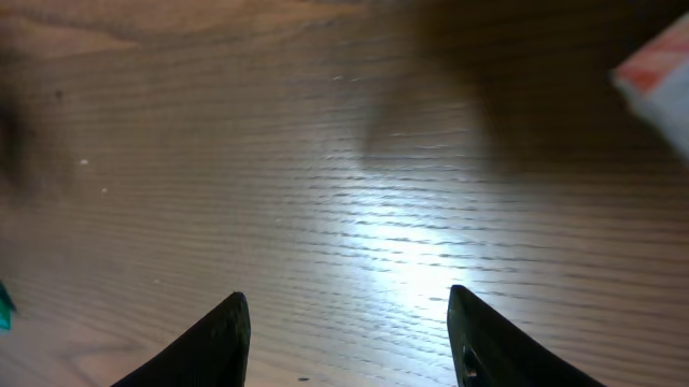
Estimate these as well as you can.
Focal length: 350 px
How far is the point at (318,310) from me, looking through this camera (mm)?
166 millimeters
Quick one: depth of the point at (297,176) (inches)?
5.7 inches
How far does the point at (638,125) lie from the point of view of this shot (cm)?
10.0 centimeters
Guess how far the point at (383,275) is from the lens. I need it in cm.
14.7 centimeters
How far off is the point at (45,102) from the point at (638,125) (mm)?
253 millimeters
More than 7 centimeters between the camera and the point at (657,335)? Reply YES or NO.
YES
